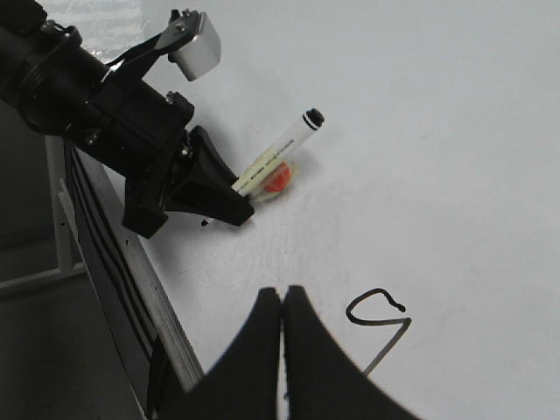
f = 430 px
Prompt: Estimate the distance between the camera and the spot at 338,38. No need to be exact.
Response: about 393 mm

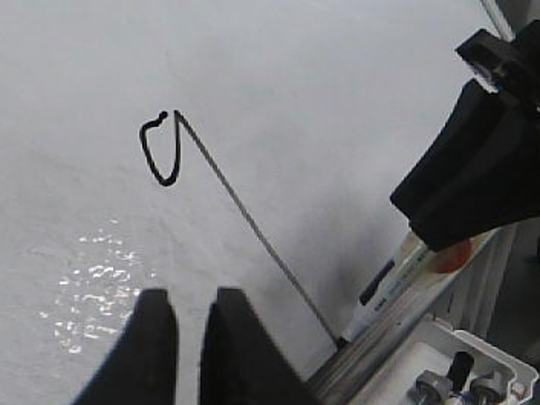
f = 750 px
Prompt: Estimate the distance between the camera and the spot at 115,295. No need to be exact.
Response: about 334 mm

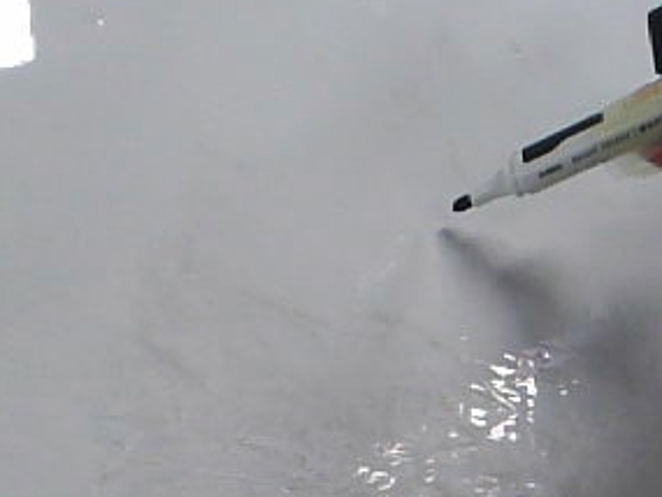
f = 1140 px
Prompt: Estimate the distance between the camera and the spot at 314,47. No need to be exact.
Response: about 385 mm

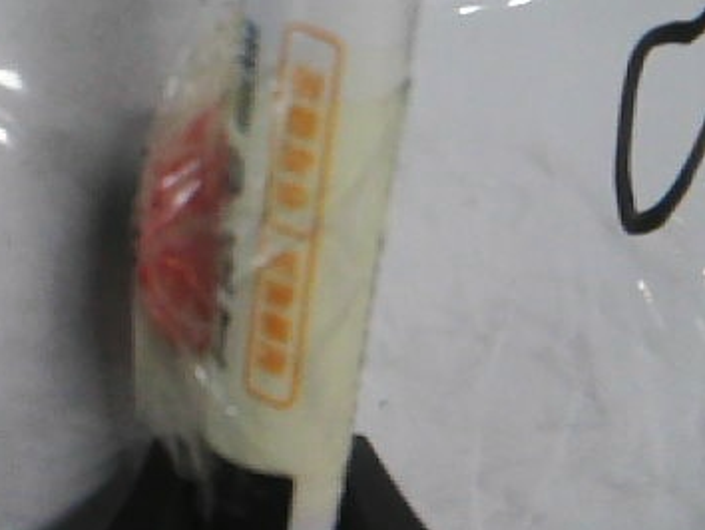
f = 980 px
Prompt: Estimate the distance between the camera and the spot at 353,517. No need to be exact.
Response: about 95 mm

